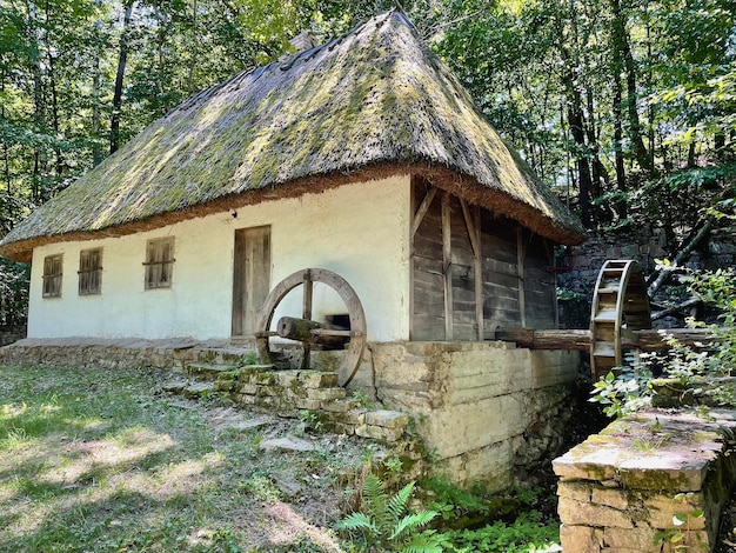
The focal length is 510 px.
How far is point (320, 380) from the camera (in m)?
5.23
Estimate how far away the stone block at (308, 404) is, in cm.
514.1
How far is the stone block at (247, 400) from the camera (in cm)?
562.5
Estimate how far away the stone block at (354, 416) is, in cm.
484.8
